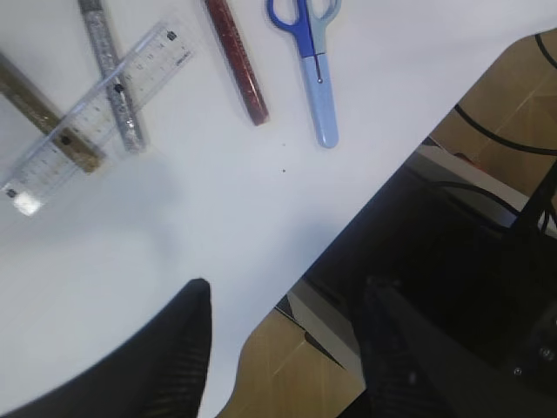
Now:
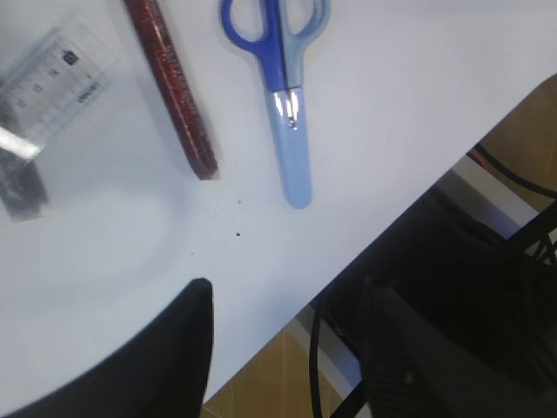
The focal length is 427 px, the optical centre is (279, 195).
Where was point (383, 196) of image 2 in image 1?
[393, 139]
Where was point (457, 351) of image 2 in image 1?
on the gripper
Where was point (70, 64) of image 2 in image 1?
[172, 40]
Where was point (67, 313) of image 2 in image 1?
[159, 229]
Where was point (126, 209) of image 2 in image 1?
[203, 147]
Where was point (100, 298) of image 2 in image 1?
[182, 217]
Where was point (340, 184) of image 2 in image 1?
[358, 129]
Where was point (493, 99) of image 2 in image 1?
[470, 62]
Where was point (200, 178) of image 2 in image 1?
[255, 124]
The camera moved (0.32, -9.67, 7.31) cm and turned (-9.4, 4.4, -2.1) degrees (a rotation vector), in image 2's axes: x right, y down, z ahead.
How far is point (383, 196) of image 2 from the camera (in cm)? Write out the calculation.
Same point in image 1: (393, 139)
Lens distortion: small
With the camera's turn undone = (393, 139) rotated by (9.4, -4.4, 2.1) degrees = (365, 71)
Shift in y = 71 − 196 = -125 px
Pixels from centre = 71 − 195 = -124 px
Depth = (focal length × move down − pixels from centre × move ahead) / shift = (427 × (-9.67) − (-124) × 7.31) / (-125) = (-4129.09 − (-906.44)) / (-125) = -3222.65 / (-125) = 25.8 cm
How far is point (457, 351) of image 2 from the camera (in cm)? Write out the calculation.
Same point in image 1: it moves with the camera, so can't triangulate
Estimated depth ≈ 8.2 cm
